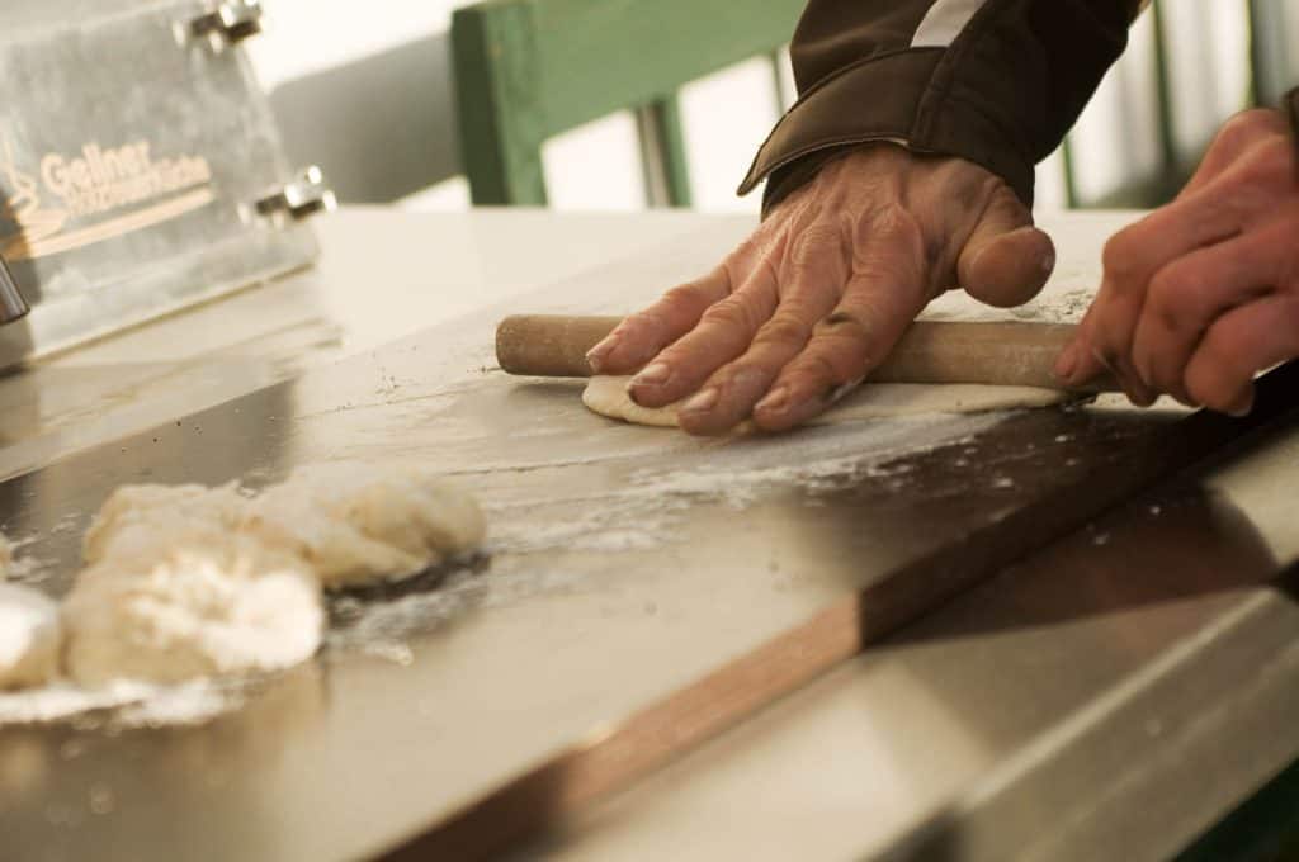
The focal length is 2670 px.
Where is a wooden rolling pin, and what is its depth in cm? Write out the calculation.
Location: (902, 366)
Edge pixels: (496, 340), (1115, 387)
Span in pixels = √((1115 - 496)² + (387 - 340)²) = 621 px
Real span ≈ 25.6 cm
Distance = focal length × real span / span in pixels = 2670 × 25.6 / 621 = 110.1 cm
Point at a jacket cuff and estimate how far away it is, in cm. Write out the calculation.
Location: (882, 118)
Edge pixels: (773, 128), (1012, 137)
Span in pixels = √((1012 - 773)² + (137 - 128)²) = 239 px
Real span ≈ 11.1 cm
Distance = focal length × real span / span in pixels = 2670 × 11.1 / 239 = 124.0 cm
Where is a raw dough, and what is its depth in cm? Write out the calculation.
Location: (848, 408)
Edge pixels: (586, 405), (1070, 396)
Span in pixels = √((1070 - 586)² + (405 - 396)²) = 484 px
Real span ≈ 19.8 cm
Distance = focal length × real span / span in pixels = 2670 × 19.8 / 484 = 109.2 cm
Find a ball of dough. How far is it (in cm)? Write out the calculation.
Location: (190, 610)
Edge pixels: (65, 624), (320, 597)
Span in pixels = √((320 - 65)² + (624 - 597)²) = 256 px
Real span ≈ 8.9 cm
Distance = focal length × real span / span in pixels = 2670 × 8.9 / 256 = 92.8 cm
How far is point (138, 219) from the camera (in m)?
1.44
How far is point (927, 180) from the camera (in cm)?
121.0
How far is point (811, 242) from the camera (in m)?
1.19
